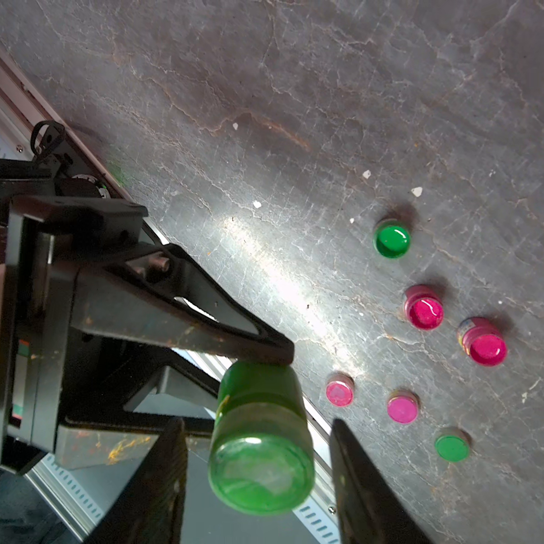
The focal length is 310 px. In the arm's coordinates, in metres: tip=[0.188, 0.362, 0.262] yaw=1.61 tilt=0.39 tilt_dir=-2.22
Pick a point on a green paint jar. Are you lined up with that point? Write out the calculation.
Green paint jar: at (260, 463)
Going straight down, the gripper lands at: (261, 440)
Error right in the image ≈ 0.001 m
Error up in the image ≈ -0.004 m
Image right, in the arm's axes = (cos(yaw), sin(yaw)) = (cos(1.61), sin(1.61)) = (-0.039, 0.999)
Image up, in the arm's axes = (-sin(yaw), cos(yaw)) = (-0.999, -0.039)
Move = error right × image right + error up × image up = 0.001 × (-0.039, 0.999) + (-0.004) × (-0.999, -0.039) = (0.004, 0.001) m
Target = tip + move = (0.188, 0.362) + (0.004, 0.001) = (0.192, 0.363) m
Distance to move = √(0.004² + 0.001²) = 0.004 m
Lined up (within 0.02 m)? 0.004 < 0.02, so yes
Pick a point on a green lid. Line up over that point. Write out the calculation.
Green lid: at (390, 233)
Going straight down, the gripper lands at: (261, 440)
Error right in the image ≈ 0.051 m
Error up in the image ≈ 0.036 m
Image right, in the arm's axes = (cos(yaw), sin(yaw)) = (cos(1.61), sin(1.61)) = (-0.039, 0.999)
Image up, in the arm's axes = (-sin(yaw), cos(yaw)) = (-0.999, -0.039)
Move = error right × image right + error up × image up = 0.051 × (-0.039, 0.999) + 0.036 × (-0.999, -0.039) = (-0.038, 0.050) m
Target = tip + move = (0.188, 0.362) + (-0.038, 0.050) = (0.150, 0.412) m
Distance to move = √((-0.038)² + 0.050²) = 0.063 m
Lined up before the move (within 0.02 m)? 0.063 ≥ 0.02, so no
